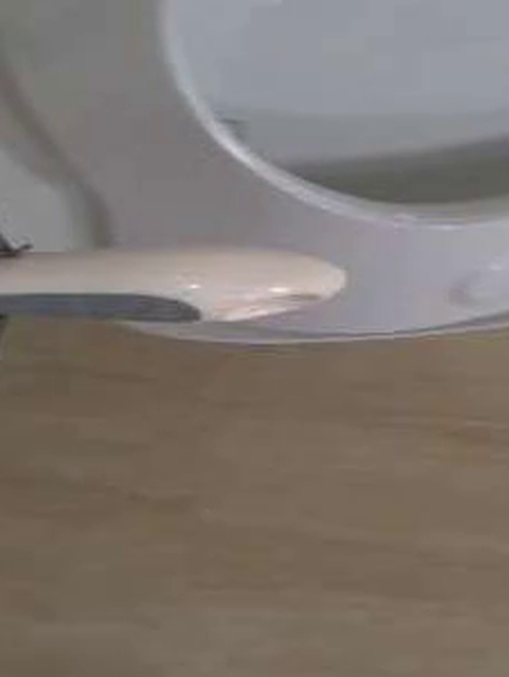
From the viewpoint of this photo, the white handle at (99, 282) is 7 inches away.
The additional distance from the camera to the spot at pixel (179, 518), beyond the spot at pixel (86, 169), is 11 inches.
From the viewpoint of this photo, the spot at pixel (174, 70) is 12 inches away.
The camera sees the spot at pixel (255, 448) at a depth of 27 inches.
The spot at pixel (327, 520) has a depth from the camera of 25 inches.
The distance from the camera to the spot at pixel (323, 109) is 15 inches.
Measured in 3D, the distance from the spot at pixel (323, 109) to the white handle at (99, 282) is 10 inches.
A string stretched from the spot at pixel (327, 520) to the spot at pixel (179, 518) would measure 4 inches.
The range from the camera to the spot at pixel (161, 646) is 22 inches.
